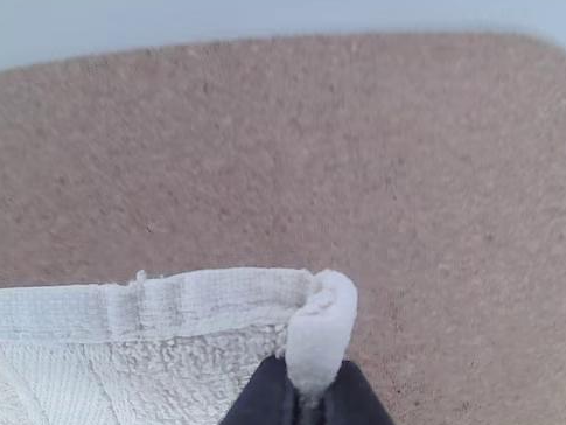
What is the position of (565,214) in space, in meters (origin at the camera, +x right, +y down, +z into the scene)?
(0.080, 0.000, 0.170)

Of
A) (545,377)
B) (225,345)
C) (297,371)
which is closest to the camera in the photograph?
(297,371)

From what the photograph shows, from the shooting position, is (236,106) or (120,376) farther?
(236,106)

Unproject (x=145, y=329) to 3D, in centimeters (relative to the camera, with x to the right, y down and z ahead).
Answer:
(-3.0, 2.6, 13.6)

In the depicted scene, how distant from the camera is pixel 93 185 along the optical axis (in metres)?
0.18

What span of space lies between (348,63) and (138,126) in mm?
62

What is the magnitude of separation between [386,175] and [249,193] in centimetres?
3.8

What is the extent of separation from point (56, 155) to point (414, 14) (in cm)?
11.4

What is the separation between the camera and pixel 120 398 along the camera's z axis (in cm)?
13.8

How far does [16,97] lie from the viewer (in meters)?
0.18

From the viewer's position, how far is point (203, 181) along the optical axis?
0.583 feet

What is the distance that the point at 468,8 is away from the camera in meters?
0.18

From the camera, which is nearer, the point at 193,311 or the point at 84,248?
the point at 193,311

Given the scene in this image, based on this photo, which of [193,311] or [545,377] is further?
[545,377]

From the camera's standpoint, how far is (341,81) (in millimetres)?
176

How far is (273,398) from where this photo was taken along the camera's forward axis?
76mm

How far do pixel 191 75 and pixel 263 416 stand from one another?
0.421 feet

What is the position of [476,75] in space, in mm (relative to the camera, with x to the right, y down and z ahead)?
(55, -40, 174)

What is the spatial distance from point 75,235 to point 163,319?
0.06 meters

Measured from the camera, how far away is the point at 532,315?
0.17m

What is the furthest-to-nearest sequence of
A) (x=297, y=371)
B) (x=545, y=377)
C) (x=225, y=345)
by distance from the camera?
(x=545, y=377)
(x=225, y=345)
(x=297, y=371)

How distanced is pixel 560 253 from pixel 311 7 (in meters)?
0.10

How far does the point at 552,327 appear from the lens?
16.8cm
